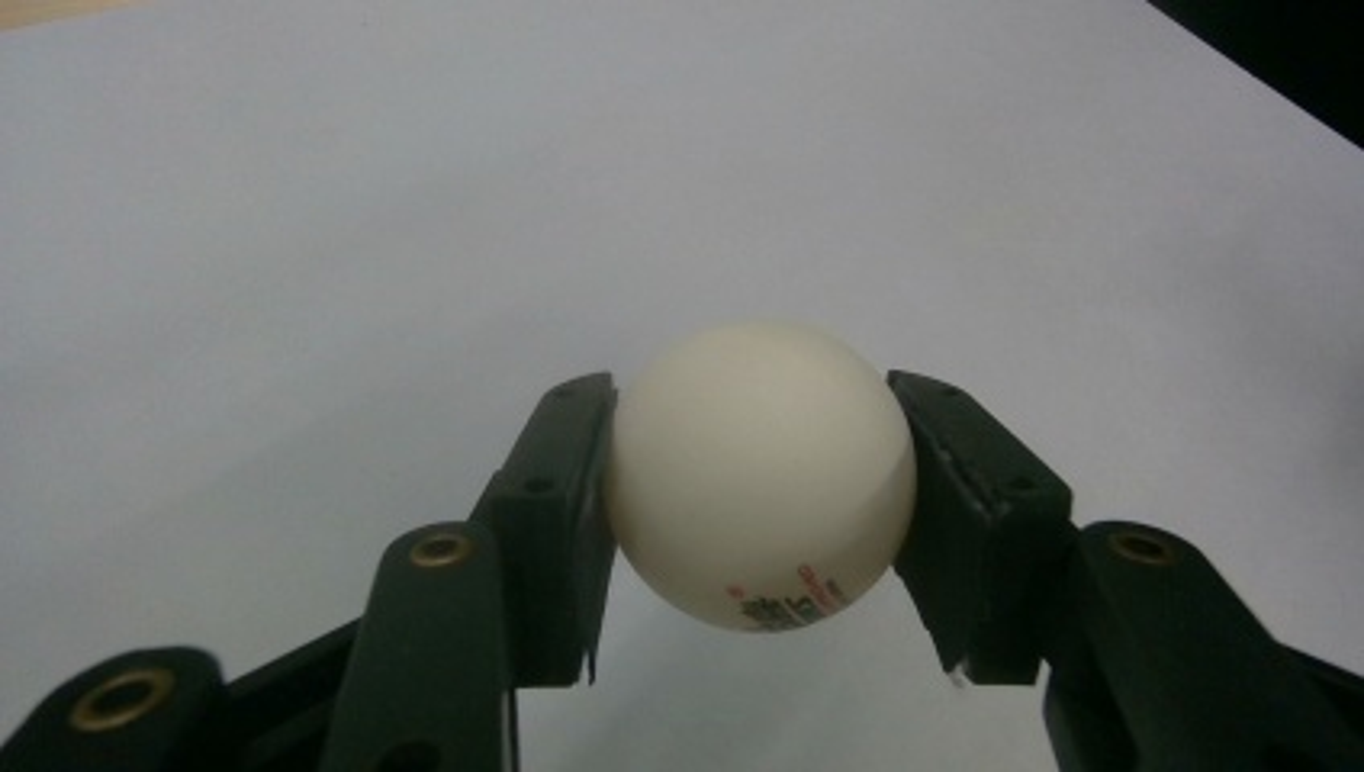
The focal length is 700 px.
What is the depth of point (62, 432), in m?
0.168
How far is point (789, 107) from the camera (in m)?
0.288
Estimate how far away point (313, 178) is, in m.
0.219
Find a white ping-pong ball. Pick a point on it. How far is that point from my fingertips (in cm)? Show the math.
Where the fingertips would meet: at (742, 432), depth ≈ 11.4 cm
White ping-pong ball: at (760, 464), depth ≈ 6.7 cm
Forward = object depth - fingertip depth = 6.7 - 11.4 = -4.7 cm
Right of the fingertips ≈ -0.2 cm
Down from the fingertips ≈ 0.0 cm
Straight-line distance = √(forward² + right² + down²) = √((-4.7)² + (-0.2)² + 0.0²) = 4.7 cm
